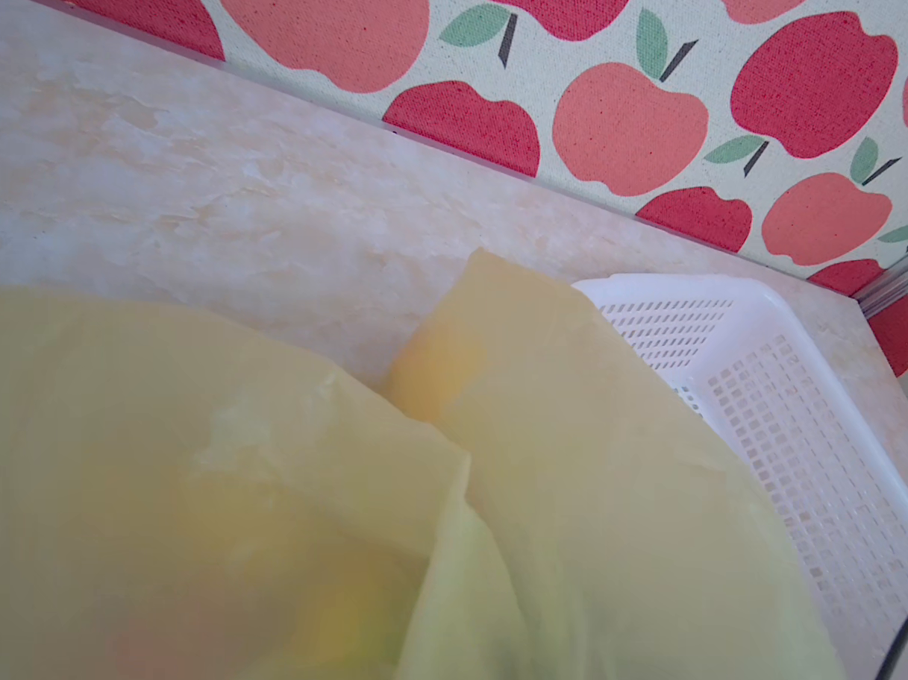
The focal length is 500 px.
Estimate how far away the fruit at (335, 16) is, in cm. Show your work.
Physical size: about 17.7 cm
Edge pixels: (232, 16), (428, 16)
Apparent size = 428 - 232 = 196 px
Depth = focal length * physical size / apparent size = 500 * 17.7 / 196 = 45.2 cm
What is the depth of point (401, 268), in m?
0.429
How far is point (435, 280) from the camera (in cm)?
43.8
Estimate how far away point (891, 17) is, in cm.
50.3
